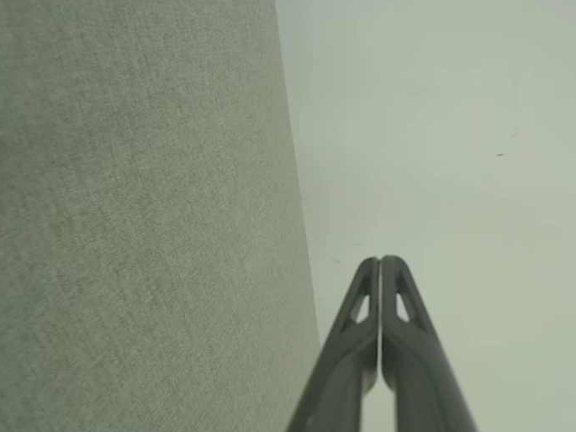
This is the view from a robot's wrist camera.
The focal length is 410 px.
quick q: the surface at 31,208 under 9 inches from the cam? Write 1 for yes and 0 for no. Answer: 1
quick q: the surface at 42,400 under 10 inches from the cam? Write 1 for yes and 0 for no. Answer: 1
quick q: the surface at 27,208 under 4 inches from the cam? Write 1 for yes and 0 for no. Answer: 0
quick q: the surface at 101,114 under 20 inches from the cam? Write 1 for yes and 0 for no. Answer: 1
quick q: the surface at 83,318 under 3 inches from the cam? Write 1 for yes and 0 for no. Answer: 0
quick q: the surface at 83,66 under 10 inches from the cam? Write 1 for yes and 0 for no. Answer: 1
